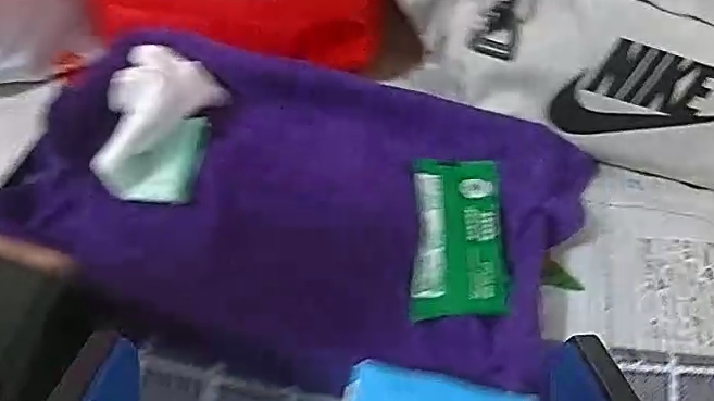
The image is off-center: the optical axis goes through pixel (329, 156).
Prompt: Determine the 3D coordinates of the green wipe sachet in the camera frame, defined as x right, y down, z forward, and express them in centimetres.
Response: 7.0, 4.6, 40.5

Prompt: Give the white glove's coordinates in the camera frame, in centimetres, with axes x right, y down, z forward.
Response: -12.2, -4.3, 42.7

